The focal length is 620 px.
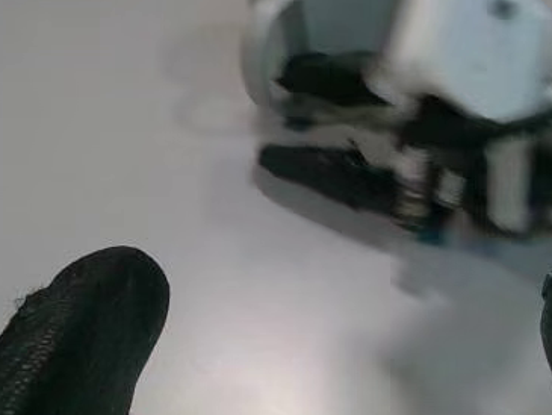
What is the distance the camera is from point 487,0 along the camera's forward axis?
171mm

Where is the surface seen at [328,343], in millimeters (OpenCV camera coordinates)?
(18, 47, 212)

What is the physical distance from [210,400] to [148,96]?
0.189 m

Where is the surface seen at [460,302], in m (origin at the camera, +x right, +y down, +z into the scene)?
(0.067, 0.035, 0.221)

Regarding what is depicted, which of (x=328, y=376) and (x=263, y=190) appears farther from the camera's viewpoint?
(x=263, y=190)

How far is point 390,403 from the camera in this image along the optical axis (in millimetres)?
194

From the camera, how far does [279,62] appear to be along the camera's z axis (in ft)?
0.906

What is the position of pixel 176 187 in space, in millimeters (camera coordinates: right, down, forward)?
(-44, -9, 278)

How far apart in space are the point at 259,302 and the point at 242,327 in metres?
0.013

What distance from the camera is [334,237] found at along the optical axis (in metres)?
0.249

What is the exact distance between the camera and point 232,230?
0.836 feet

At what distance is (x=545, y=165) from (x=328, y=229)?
0.281 feet

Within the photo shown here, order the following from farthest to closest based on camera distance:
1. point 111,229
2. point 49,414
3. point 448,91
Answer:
point 111,229 > point 448,91 > point 49,414

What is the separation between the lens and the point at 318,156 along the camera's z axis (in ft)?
0.864

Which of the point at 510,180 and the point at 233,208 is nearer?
the point at 510,180

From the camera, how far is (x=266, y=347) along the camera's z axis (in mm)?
212

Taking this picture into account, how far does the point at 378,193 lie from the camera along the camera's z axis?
25.0 centimetres

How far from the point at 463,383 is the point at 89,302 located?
0.154 m

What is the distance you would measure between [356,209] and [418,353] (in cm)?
7.3

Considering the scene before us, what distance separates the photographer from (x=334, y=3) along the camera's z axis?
0.882ft

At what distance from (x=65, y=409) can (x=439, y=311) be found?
17.3 cm

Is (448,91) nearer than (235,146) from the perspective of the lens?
Yes

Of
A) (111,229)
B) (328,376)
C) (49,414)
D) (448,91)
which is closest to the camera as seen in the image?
(49,414)
